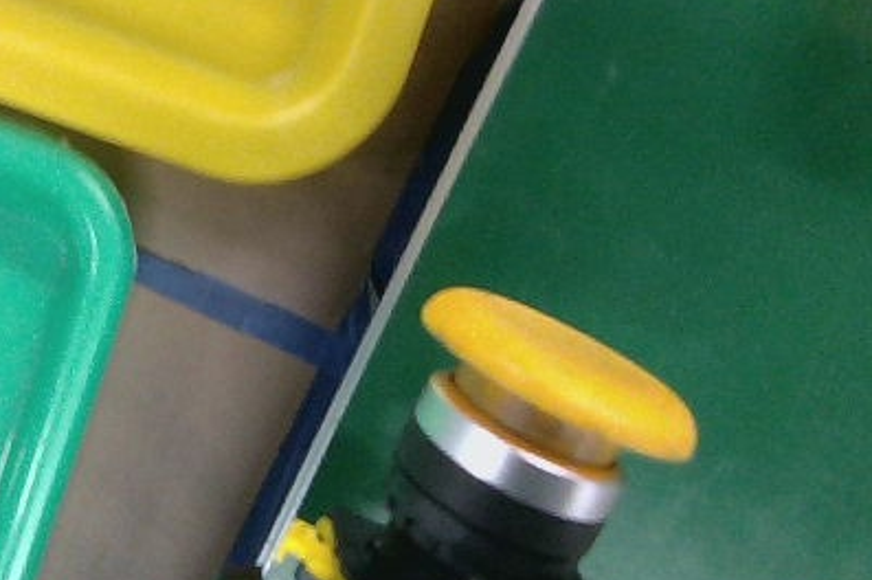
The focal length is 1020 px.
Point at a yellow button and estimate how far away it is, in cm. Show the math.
Pixel: (530, 354)
Endpoints: (427, 305), (695, 439)
Size in the image = sqrt((695 - 427)^2 + (439 - 305)^2) = 300 px
Physical size: about 4.2 cm
Depth = focal length * physical size / size in the image = 1020 * 4.2 / 300 = 14.3 cm
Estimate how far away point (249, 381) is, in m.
0.263
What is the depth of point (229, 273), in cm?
26.1
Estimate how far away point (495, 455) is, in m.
0.136
